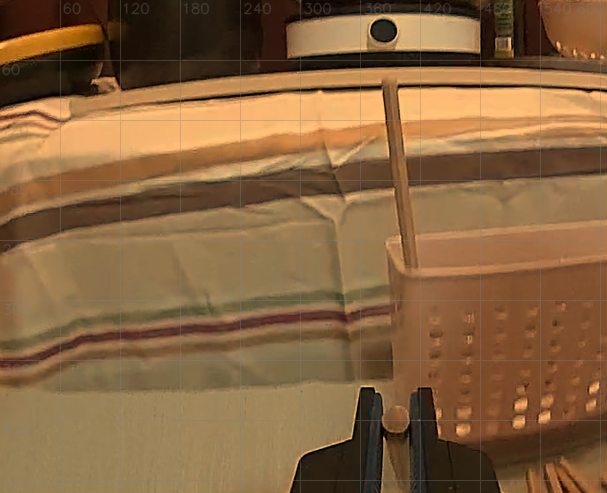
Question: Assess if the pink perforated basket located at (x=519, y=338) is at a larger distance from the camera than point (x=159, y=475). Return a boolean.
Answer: false

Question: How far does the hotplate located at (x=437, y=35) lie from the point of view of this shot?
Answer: 57.8 centimetres

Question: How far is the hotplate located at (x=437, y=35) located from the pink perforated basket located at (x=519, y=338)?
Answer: 40.8 centimetres

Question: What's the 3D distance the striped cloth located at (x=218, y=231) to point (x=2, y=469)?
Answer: 29.7 centimetres

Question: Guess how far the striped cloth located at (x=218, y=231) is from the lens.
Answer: 52.1 centimetres

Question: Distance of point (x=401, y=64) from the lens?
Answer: 59.2 centimetres

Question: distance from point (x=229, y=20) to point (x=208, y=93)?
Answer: 15.7 centimetres

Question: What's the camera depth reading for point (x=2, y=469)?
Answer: 36.2 centimetres

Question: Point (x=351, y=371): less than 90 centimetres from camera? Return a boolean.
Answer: true

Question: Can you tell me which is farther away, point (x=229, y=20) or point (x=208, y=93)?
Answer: point (x=229, y=20)

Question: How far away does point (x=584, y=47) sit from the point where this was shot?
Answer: 56.1 centimetres

